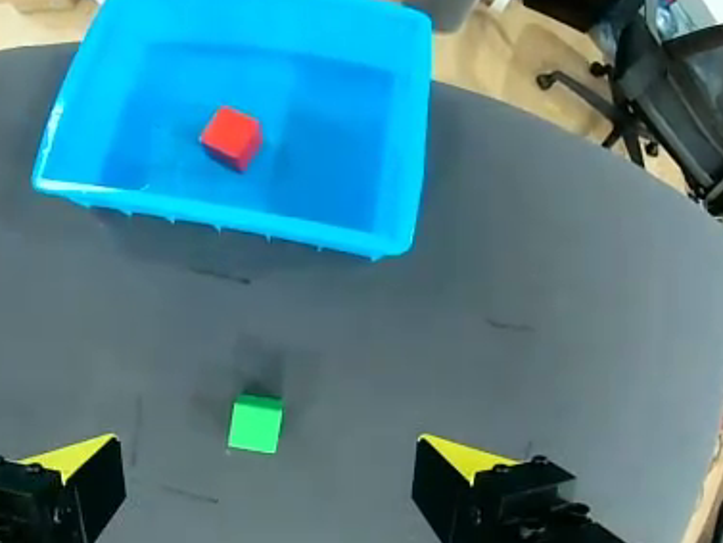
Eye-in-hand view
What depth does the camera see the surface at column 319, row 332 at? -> Roughly 26.4 centimetres.
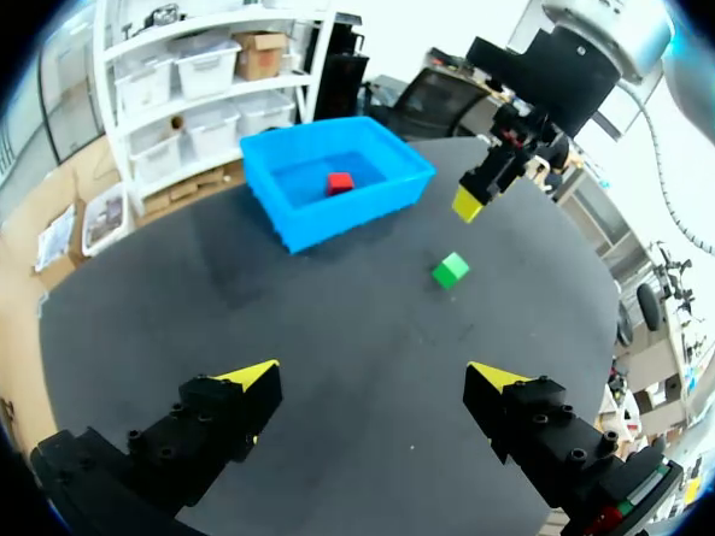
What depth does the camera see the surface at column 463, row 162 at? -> Roughly 53.6 centimetres.
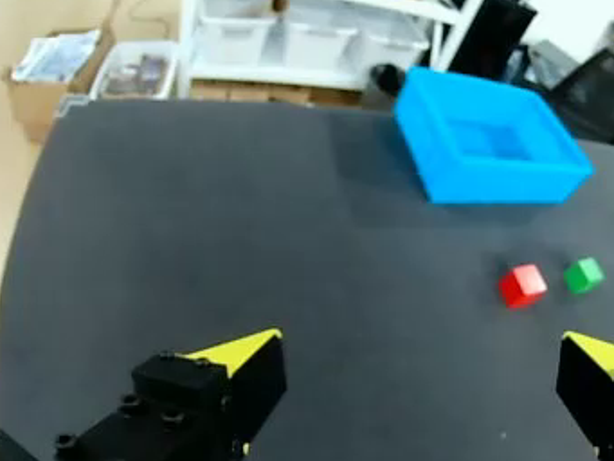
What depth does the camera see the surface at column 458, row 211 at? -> Roughly 39.0 centimetres.
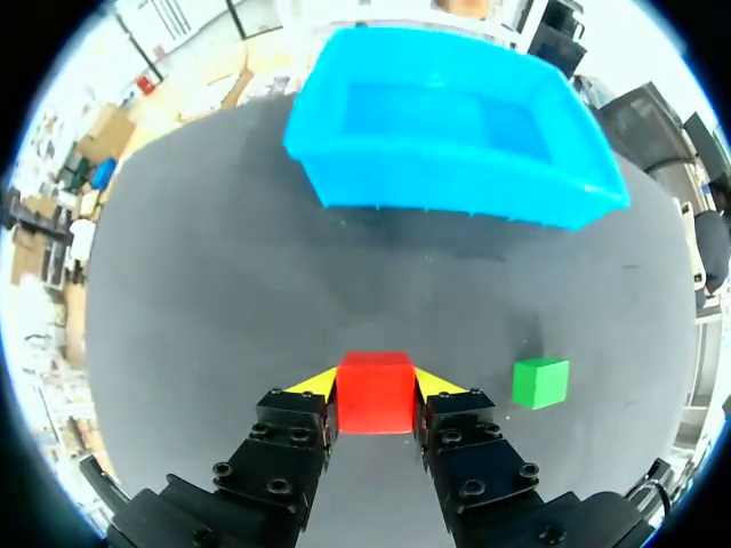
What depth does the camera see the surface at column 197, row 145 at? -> Roughly 18.6 centimetres.
